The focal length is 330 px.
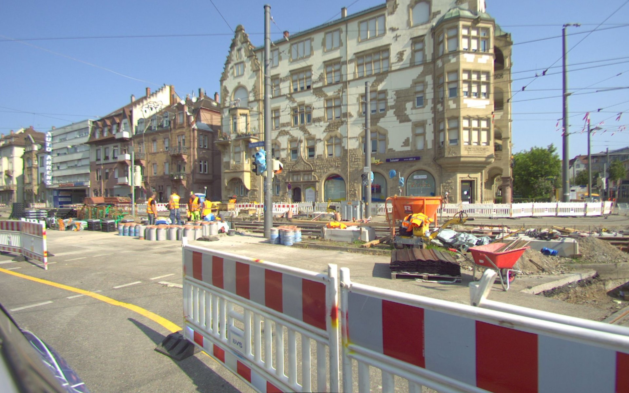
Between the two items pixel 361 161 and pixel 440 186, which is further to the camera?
pixel 361 161

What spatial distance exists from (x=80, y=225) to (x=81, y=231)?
345 millimetres

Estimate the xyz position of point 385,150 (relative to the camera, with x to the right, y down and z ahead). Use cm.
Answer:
(697, -403, 2998)

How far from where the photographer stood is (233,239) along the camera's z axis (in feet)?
43.0

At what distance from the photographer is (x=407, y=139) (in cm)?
2876

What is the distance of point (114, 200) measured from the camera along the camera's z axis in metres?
47.1

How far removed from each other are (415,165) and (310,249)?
20955mm

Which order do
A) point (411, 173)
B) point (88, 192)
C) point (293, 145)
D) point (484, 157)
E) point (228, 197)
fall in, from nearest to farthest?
point (484, 157)
point (411, 173)
point (293, 145)
point (228, 197)
point (88, 192)

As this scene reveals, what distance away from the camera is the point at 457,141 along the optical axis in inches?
1014

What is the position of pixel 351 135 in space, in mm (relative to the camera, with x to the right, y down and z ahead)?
(4040, -5670, 31678)

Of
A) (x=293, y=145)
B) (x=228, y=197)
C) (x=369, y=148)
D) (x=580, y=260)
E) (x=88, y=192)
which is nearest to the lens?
(x=580, y=260)

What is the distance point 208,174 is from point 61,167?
42631mm

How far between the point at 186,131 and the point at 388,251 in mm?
42132

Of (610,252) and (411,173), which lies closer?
(610,252)

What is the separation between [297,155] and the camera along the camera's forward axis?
35085 mm

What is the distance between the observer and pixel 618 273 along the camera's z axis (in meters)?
6.69

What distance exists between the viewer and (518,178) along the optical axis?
52.8m

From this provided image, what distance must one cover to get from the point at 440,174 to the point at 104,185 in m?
55.7

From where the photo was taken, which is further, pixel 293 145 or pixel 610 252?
pixel 293 145

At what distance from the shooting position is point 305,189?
34628 mm

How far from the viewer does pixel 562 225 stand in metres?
20.8

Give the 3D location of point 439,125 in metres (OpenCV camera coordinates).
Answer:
(10.74, -5.62, 27.05)

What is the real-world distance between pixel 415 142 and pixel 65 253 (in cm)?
2571
